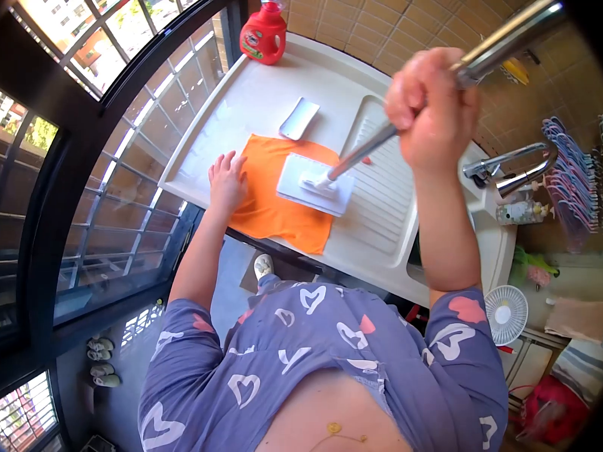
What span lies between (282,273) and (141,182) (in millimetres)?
1258

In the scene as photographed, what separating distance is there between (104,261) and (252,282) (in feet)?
2.780

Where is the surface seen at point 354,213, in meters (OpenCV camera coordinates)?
(0.143, -0.035, 0.611)

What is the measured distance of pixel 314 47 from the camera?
57.6cm

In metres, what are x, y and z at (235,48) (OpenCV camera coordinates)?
(-0.235, -0.674, 0.659)

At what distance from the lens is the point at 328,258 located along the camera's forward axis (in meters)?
0.558

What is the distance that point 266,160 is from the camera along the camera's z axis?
0.554m

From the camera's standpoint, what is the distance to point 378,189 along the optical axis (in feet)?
2.053

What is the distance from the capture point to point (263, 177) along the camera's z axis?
0.554 metres

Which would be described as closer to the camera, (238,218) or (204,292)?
(204,292)

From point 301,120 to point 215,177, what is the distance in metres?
0.263

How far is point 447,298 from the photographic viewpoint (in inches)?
10.13

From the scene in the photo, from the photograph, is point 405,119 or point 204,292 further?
point 204,292

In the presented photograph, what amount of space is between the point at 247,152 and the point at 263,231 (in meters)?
0.202

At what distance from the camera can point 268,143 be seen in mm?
579

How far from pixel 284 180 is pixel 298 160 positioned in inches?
2.13

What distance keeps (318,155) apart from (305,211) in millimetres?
150

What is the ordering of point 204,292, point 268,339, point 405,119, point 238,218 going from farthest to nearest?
point 238,218
point 204,292
point 268,339
point 405,119

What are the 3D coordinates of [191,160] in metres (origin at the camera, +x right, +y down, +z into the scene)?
(-0.286, -0.175, 0.545)

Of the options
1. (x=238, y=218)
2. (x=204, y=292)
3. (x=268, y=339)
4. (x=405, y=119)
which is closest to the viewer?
(x=405, y=119)

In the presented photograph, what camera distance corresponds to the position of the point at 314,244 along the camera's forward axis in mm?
557

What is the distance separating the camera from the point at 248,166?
0.543 metres
